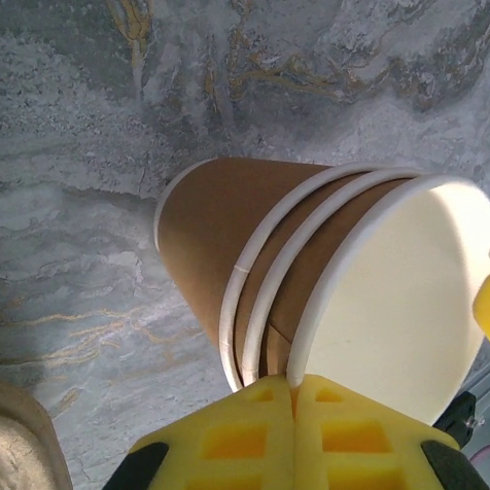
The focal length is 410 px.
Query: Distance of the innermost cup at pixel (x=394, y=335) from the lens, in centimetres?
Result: roughly 13.6 cm
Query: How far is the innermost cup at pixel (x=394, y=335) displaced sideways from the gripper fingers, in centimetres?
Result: right 3.5 cm
